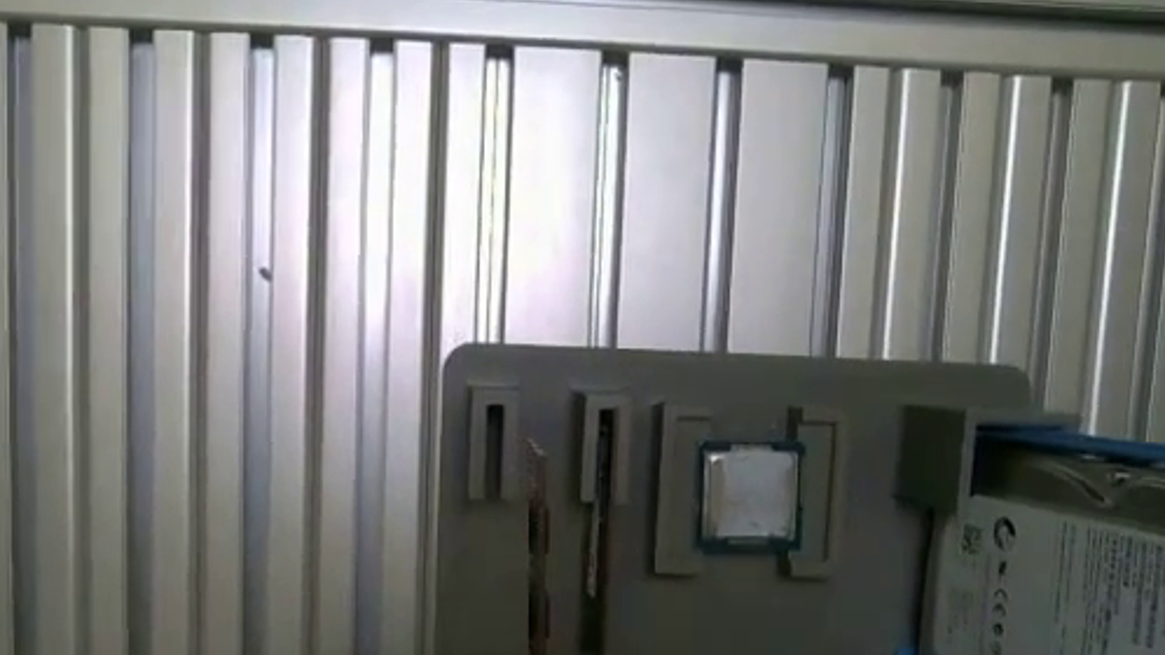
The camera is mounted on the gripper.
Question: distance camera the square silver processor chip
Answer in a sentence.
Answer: By my estimate, the square silver processor chip is 30.6cm from the camera.

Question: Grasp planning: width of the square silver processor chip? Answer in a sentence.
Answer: The real width of the square silver processor chip is roughly 3.2cm.

